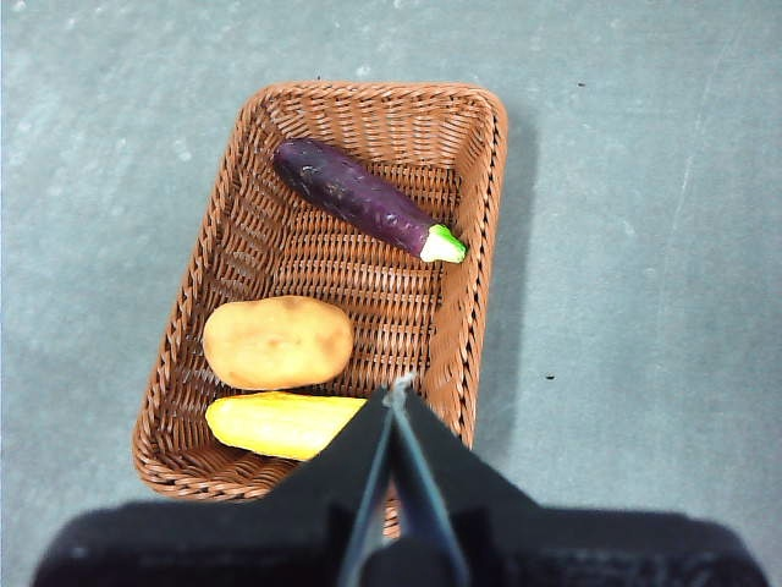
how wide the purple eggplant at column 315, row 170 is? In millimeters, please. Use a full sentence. The breadth of the purple eggplant at column 315, row 170 is about 37 mm.
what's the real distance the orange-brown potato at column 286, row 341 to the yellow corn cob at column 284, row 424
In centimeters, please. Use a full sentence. In the real scene, the orange-brown potato at column 286, row 341 and the yellow corn cob at column 284, row 424 are separated by 4.8 cm, point to point.
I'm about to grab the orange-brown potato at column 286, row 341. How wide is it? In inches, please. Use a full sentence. The breadth of the orange-brown potato at column 286, row 341 is about 2.1 in.
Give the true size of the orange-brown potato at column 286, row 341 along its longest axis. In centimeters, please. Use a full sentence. Along its longest axis, the orange-brown potato at column 286, row 341 measures 8.8 cm.
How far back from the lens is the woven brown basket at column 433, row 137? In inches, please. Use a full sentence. The depth of the woven brown basket at column 433, row 137 is 16.0 in.
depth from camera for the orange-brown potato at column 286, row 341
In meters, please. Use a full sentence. In camera coordinates, the orange-brown potato at column 286, row 341 has a depth of 0.319 m.
